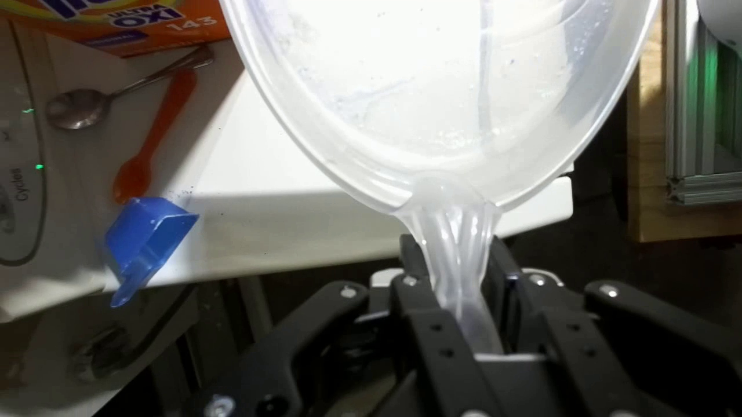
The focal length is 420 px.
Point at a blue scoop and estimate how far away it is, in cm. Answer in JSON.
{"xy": [151, 227], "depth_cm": 41.1}
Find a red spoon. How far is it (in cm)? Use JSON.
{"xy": [132, 180], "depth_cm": 45.7}
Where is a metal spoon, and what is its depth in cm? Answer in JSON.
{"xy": [78, 108], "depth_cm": 44.0}
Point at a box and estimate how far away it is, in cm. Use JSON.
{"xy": [127, 28], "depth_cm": 36.0}
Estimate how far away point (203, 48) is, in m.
0.442
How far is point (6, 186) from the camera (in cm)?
40.5
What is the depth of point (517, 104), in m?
0.214
